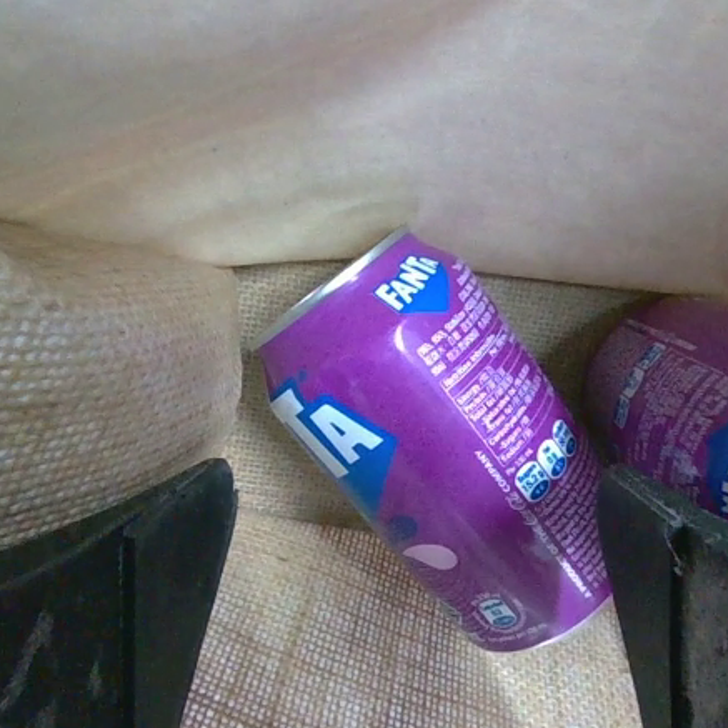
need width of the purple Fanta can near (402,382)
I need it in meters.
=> about 0.059 m
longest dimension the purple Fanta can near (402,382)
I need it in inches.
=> about 4.2 in
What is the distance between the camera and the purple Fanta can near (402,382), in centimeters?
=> about 14.9 cm
